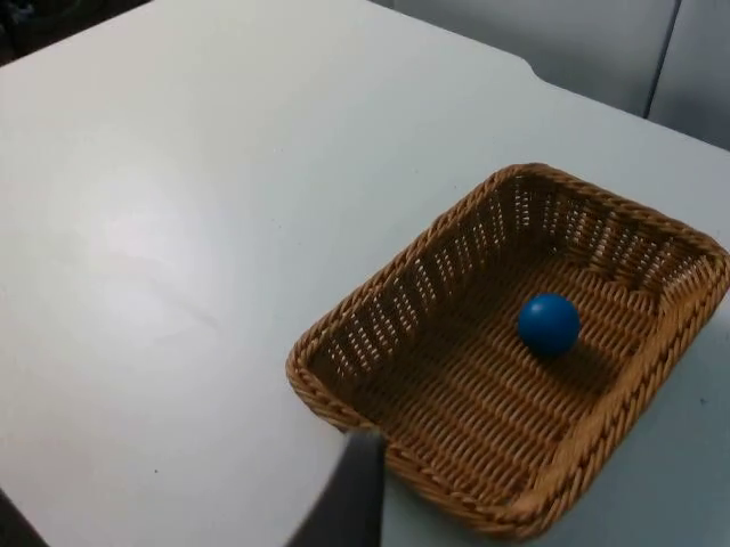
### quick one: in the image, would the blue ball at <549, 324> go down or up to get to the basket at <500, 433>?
down

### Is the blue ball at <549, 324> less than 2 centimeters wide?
no

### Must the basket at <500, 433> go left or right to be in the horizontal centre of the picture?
left

